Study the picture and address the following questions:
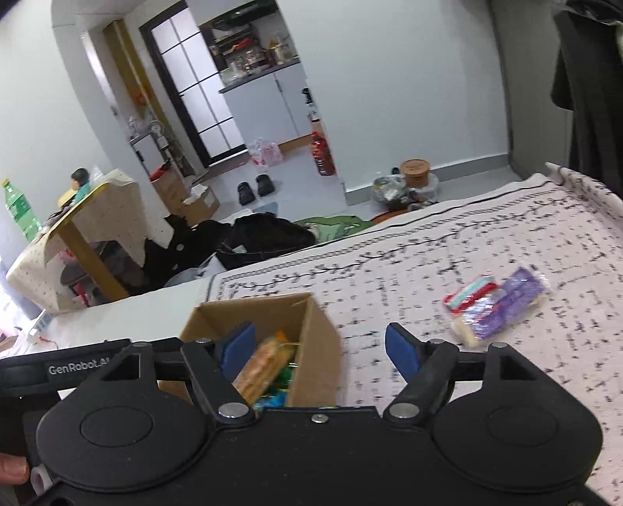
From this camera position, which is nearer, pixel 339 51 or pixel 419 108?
pixel 339 51

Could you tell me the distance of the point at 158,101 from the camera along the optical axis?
2444mm

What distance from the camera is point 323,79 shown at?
1.097 m

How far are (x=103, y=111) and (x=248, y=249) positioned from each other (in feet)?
4.215

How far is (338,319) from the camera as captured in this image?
0.368 m

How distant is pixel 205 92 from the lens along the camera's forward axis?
8.144ft

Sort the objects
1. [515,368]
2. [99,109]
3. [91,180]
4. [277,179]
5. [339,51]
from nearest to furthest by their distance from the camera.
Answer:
[515,368] < [91,180] < [339,51] < [99,109] < [277,179]

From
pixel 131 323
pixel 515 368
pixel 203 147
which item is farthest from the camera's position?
pixel 203 147

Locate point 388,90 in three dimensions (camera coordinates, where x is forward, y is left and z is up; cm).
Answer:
(110.6, -30.3, 73.4)

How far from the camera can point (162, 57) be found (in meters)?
2.168

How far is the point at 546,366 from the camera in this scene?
0.690ft

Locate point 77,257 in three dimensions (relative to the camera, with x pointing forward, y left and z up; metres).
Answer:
(0.750, 0.840, -0.002)

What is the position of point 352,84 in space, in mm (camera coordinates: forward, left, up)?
(1101, -144, 750)

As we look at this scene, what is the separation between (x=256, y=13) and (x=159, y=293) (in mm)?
2590

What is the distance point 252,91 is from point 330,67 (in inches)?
52.57

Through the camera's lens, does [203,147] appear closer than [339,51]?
No

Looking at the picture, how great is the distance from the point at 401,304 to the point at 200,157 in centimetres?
317.1

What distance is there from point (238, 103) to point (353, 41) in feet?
4.970

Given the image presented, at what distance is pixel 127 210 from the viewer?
962 mm

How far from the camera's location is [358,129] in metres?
1.239

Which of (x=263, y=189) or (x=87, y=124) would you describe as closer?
(x=87, y=124)

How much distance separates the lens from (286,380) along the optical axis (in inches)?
11.13

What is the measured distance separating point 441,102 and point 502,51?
0.434 m
